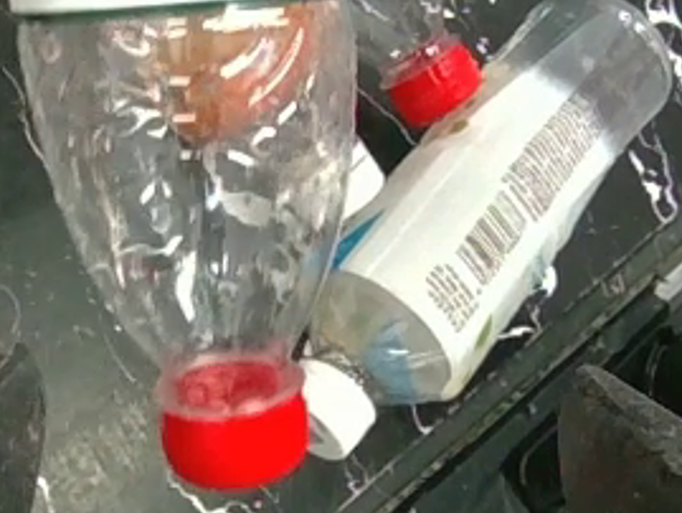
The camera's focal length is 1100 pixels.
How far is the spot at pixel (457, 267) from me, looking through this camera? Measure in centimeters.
34.9 centimeters
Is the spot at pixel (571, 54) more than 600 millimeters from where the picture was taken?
No
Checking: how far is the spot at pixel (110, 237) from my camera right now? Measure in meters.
0.199 meters
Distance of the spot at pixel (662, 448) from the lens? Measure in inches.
4.3 inches
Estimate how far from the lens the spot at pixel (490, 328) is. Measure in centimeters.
35.9 centimeters
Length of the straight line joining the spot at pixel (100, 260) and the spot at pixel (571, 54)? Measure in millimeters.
250 millimeters
